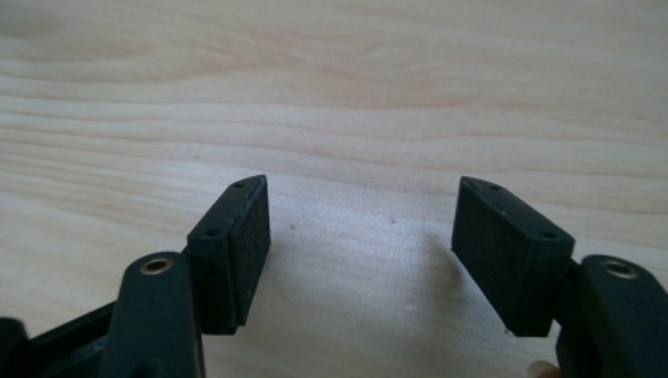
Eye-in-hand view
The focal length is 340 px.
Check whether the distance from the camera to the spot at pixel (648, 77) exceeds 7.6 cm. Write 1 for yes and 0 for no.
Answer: 1
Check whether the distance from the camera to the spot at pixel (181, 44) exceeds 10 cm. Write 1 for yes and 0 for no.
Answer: 1
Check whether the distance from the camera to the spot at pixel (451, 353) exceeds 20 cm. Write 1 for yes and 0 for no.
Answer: 0
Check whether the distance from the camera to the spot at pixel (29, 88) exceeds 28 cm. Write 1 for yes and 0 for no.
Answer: 0
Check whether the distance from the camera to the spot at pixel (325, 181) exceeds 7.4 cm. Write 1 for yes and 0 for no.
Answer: 1
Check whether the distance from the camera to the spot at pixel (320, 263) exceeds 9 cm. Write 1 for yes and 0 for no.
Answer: 1
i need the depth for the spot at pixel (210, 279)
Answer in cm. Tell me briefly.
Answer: The depth of the spot at pixel (210, 279) is 7.0 cm.
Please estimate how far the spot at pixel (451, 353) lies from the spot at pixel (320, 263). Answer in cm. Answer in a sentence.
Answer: The estimated distance from the spot at pixel (320, 263) to the spot at pixel (451, 353) is 5.2 cm.
